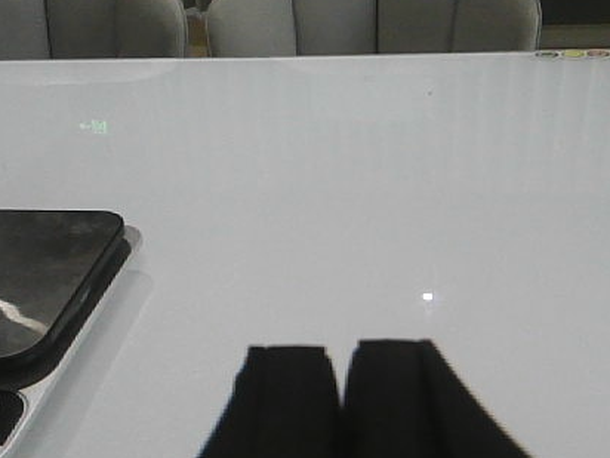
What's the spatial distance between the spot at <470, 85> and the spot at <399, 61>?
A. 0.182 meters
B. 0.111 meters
B.

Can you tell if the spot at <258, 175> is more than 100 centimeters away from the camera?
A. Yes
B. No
B.

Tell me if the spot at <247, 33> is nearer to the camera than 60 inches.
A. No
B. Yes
B.

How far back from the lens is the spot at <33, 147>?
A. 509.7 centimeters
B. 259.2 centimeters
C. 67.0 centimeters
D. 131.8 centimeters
C.

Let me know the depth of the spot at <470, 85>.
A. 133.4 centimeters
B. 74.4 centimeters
B.

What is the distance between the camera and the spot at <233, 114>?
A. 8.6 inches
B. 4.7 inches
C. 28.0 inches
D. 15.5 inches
C.

